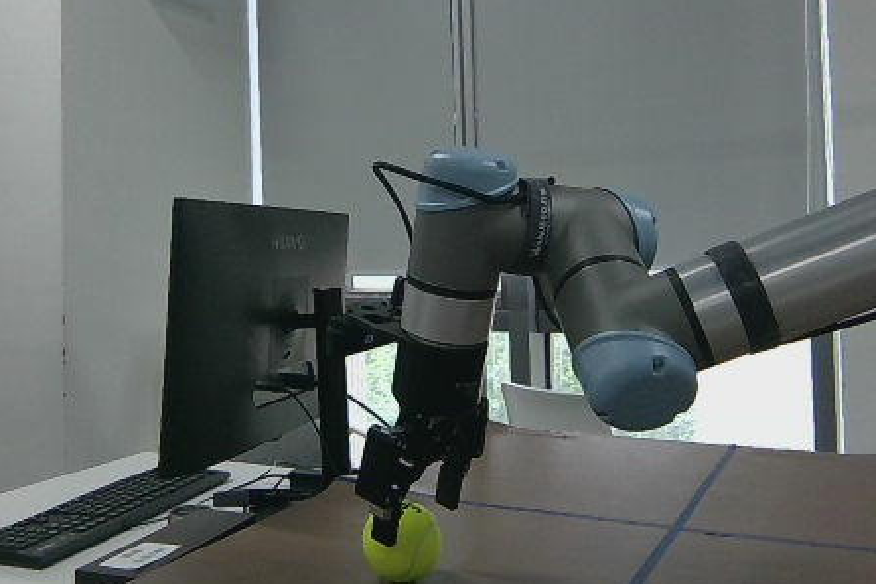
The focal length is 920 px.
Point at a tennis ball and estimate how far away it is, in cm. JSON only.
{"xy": [401, 563], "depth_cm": 76.3}
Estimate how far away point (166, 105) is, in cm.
269.8
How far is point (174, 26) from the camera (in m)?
2.745
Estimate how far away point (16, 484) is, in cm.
234.1
